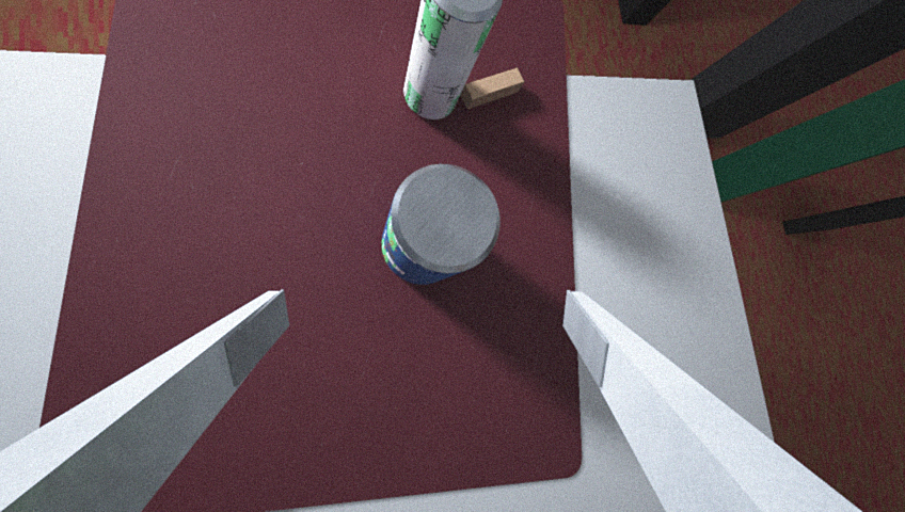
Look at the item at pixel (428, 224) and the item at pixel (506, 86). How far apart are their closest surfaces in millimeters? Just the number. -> 115
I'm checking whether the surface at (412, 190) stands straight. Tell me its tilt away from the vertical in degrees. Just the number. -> 89
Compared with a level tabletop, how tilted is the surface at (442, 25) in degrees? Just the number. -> 90
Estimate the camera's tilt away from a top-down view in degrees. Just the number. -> 17
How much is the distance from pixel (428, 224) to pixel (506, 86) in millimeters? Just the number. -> 215
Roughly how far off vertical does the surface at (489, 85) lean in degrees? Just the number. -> 89
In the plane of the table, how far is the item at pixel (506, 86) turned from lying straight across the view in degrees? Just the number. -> 26
